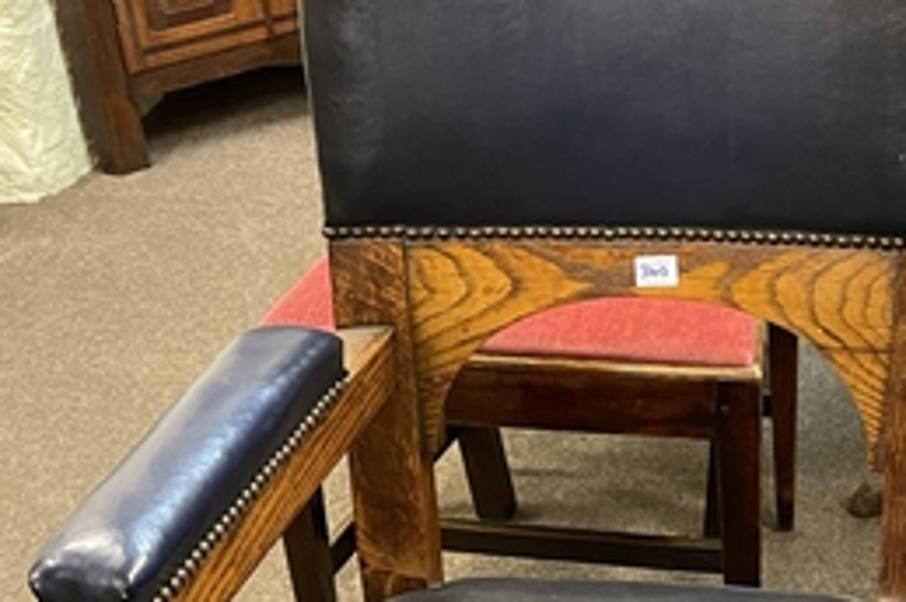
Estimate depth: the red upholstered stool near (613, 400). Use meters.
The camera is 2.24 metres from the red upholstered stool near (613, 400).
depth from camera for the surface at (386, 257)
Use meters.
The depth is 1.79 metres.
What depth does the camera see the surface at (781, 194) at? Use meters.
It's about 1.73 metres away.
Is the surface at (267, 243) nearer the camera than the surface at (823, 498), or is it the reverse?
Looks like the surface at (823, 498).
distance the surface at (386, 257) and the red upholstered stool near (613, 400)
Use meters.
Straight line: 0.48 metres.
